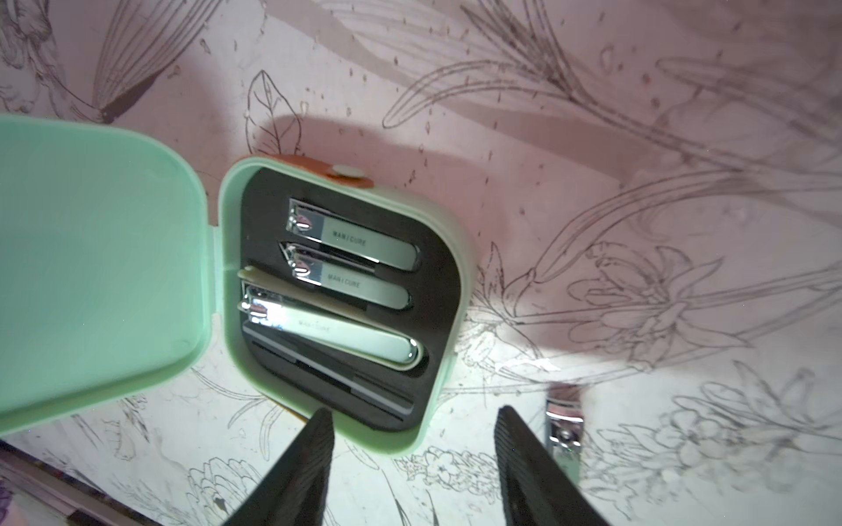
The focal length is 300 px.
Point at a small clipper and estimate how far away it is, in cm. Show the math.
Location: (314, 223)
Opposite edges: (289, 214), (417, 259)
Apparent size = √((417 - 289)² + (259 - 214)²) = 136 px
Physical size ≈ 5.5 cm
Distance from the camera = focal length · physical size / apparent size = 300 · 5.5 / 136 = 12.1 cm
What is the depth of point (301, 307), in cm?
12.4
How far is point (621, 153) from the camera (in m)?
0.088
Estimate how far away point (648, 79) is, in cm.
8.1
